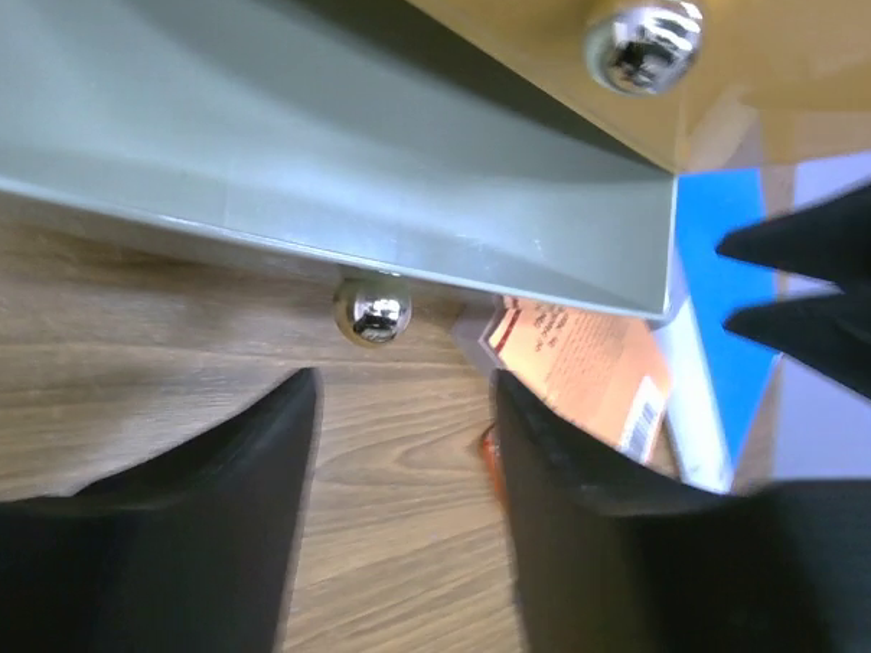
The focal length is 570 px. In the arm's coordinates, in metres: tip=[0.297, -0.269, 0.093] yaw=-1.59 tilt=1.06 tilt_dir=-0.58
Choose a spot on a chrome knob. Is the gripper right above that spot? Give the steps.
Chrome knob: at (372, 306)
Spot straight below the gripper: (266, 359)
Offset right in the image ≈ -0.005 m, ignoring height (the point only appears right of the landing spot because of the viewpoint)
Offset up in the image ≈ 0.021 m
Image right, in the arm's axes = (cos(yaw), sin(yaw)) = (cos(-1.59), sin(-1.59)) = (-0.019, -1.000)
Image up, in the arm's axes = (-sin(yaw), cos(yaw)) = (1.000, -0.019)
Move = offset right × image right + offset up × image up = -0.005 × (-0.019, -1.000) + 0.021 × (1.000, -0.019) = (0.021, 0.005) m
Target = tip + move = (0.297, -0.269) + (0.021, 0.005) = (0.318, -0.264) m
Length of the move = √(0.021² + 0.005²) = 0.022 m
Lined up (within 0.02 m)? 0.022 ≥ 0.02, so no
